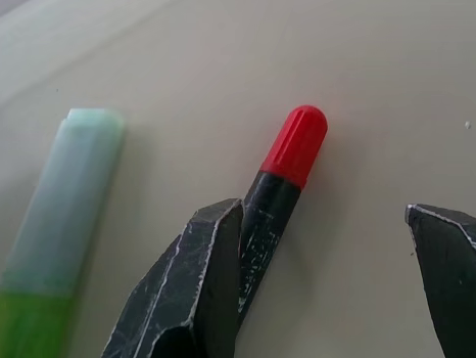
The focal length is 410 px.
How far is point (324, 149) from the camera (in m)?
0.145
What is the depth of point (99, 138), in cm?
14.5
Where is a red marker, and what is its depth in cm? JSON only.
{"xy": [277, 200], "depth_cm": 13.2}
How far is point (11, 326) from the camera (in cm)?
12.4
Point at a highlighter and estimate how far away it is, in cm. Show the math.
Pixel: (49, 247)
Edge pixels: (14, 242), (82, 269)
Size in the image = sqrt((82 - 14)^2 + (269 - 242)^2) = 73 px
True size ≈ 2.4 cm
Depth = focal length * true size / size in the image = 410 * 2.4 / 73 = 13.5 cm
